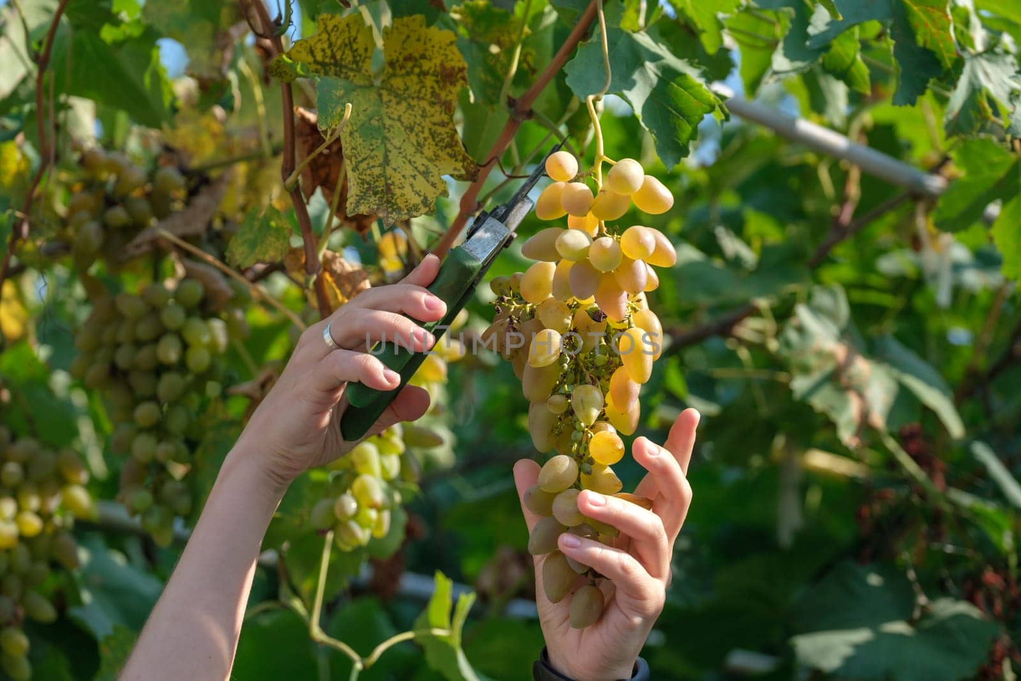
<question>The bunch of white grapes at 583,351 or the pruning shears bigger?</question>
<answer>bunch of white grapes</answer>
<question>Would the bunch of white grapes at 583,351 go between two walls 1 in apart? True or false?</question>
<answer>false</answer>
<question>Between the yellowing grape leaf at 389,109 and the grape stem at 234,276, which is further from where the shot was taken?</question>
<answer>grape stem</answer>
